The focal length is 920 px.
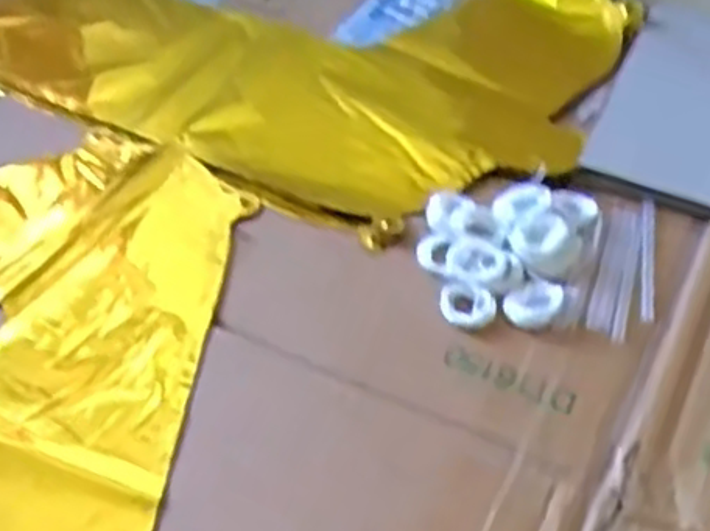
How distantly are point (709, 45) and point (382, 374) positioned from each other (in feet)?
1.038

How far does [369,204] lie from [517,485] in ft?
0.595

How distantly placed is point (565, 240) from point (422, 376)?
10.4 cm

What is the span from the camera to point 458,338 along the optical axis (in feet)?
1.421

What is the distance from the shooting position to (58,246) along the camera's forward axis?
19.28 inches

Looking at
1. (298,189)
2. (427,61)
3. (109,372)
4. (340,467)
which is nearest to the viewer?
(340,467)

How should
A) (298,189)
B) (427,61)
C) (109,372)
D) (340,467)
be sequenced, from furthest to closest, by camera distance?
(427,61) > (298,189) > (109,372) > (340,467)

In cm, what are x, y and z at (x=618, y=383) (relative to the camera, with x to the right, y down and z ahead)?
(12.2, 5.4, 41.4)

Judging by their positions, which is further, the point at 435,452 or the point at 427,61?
the point at 427,61

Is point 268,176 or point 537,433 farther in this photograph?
point 268,176

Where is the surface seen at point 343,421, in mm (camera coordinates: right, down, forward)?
(-5, 69, 402)

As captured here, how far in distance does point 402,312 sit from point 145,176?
17.4cm

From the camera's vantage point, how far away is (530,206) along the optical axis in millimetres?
470

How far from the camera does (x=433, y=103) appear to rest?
0.549 m

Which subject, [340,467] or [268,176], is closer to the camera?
[340,467]

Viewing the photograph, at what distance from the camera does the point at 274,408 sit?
40.8 centimetres

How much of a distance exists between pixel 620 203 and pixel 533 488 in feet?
0.588

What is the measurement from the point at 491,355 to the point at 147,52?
32.0 cm

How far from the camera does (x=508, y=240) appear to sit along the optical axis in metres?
0.460

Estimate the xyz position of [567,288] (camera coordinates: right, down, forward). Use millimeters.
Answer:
(105, 11, 446)

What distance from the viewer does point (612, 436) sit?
0.395 metres

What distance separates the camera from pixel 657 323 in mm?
435

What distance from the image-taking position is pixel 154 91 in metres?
0.579
